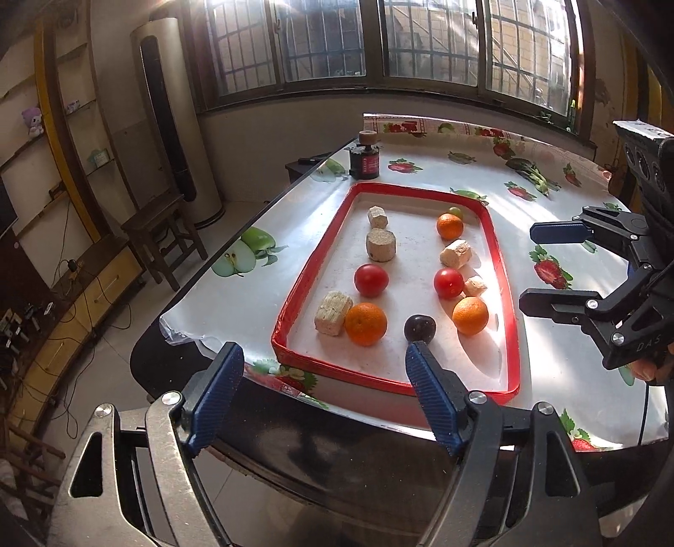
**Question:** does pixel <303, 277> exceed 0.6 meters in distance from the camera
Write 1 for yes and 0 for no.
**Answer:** 0

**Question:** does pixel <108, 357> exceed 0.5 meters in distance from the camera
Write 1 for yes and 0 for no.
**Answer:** 1

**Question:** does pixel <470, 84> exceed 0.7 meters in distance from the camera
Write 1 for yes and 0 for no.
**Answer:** 1

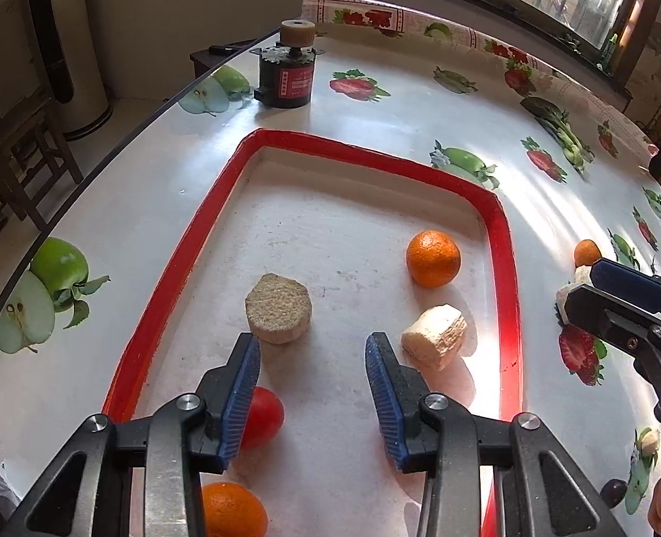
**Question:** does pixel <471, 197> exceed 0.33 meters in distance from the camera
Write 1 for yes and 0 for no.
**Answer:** 0

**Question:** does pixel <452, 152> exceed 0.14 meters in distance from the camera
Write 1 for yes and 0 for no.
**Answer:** 1

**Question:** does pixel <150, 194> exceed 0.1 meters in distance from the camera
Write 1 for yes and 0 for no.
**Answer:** 1

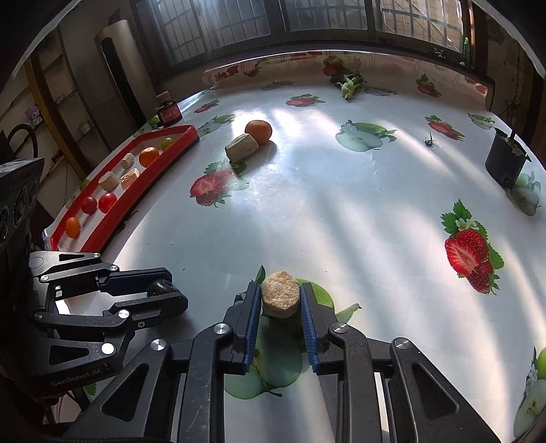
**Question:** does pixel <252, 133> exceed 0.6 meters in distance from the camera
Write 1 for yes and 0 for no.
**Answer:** 0

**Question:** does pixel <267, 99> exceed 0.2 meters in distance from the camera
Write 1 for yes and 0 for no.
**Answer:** 1

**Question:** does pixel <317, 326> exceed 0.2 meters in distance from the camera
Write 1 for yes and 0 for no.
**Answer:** 0

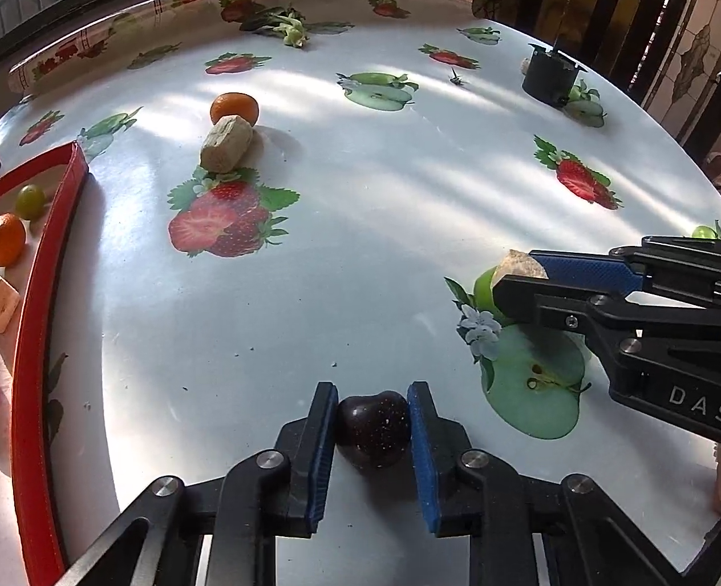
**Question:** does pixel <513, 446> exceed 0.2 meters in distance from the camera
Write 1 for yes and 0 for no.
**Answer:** 0

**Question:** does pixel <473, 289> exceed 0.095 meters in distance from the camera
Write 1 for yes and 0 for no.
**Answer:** 1

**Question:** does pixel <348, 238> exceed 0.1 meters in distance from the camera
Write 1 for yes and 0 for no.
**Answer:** 1

